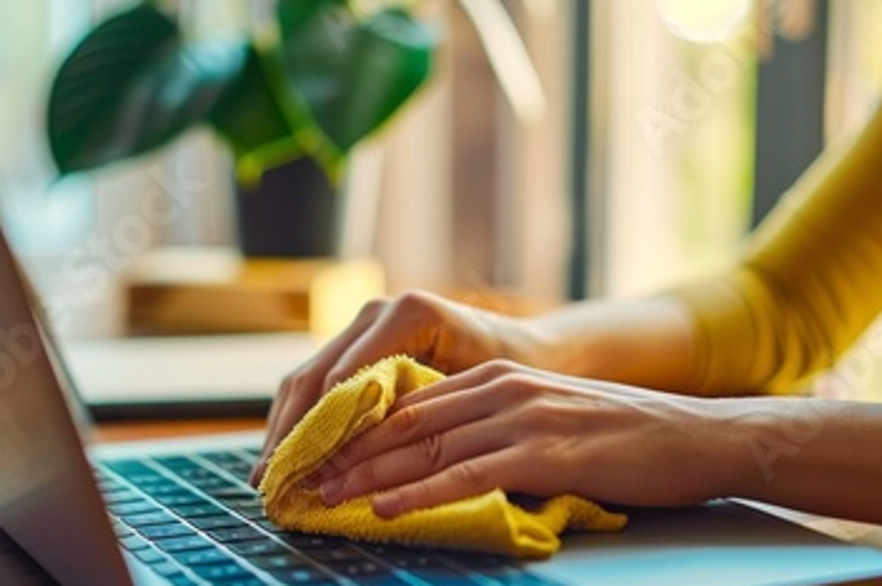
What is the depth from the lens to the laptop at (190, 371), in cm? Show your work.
Edge pixels: (64, 357), (320, 347)
Physical size parallel to the image plane ≈ 21.8 cm
Apparent size = sqrt((320 - 64)^2 + (357 - 347)^2) = 256 px
Focal length ≈ 1500 px
Depth = focal length * physical size / apparent size = 1500 * 21.8 / 256 = 127.7 cm
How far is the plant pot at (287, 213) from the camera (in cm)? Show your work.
Edge pixels: (236, 204), (338, 204)
Physical size parallel to the image plane ≈ 13.8 cm
Apparent size = 338 - 236 = 102 px
Depth = focal length * physical size / apparent size = 1500 * 13.8 / 102 = 202.9 cm
